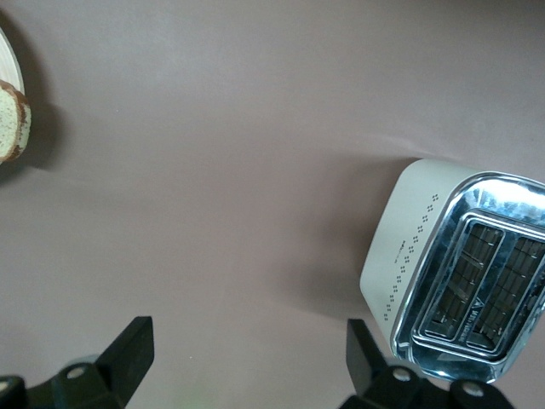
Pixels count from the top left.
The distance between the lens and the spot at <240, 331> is 57.7 cm.
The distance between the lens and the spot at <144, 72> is 48.1 cm.
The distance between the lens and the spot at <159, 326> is 57.6 cm.
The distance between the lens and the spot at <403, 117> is 49.4 cm.
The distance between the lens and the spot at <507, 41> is 46.9 cm.
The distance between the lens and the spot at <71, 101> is 49.1 cm.
